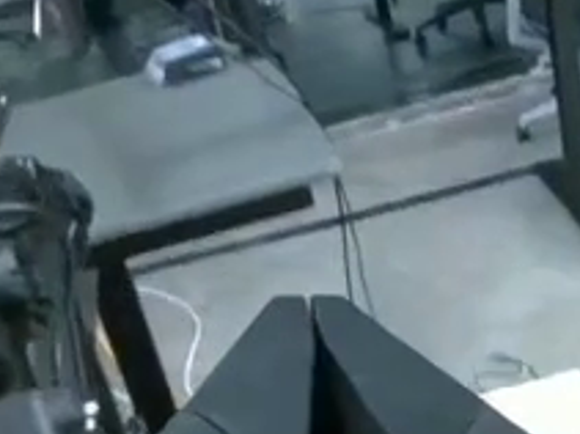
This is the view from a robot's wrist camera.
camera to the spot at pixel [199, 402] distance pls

7.6 cm.

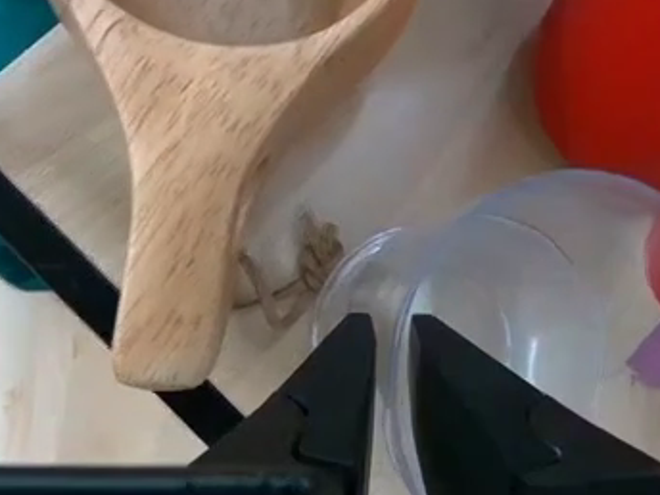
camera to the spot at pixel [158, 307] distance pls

11.7 cm.

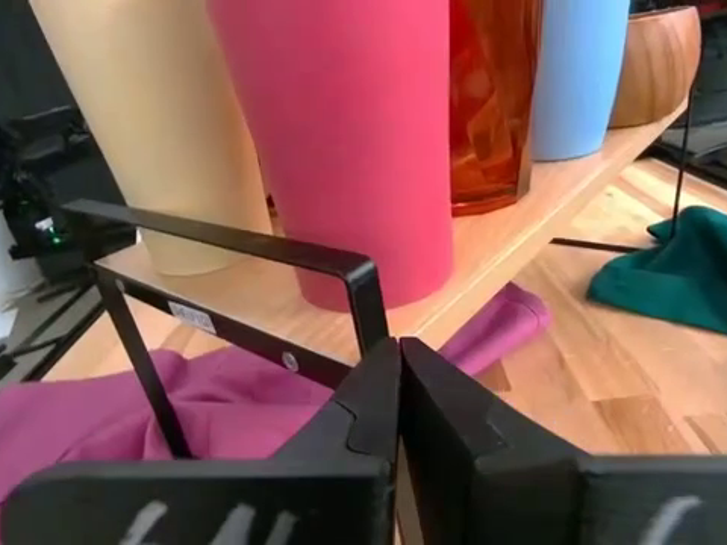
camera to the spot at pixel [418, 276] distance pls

16.3 cm.

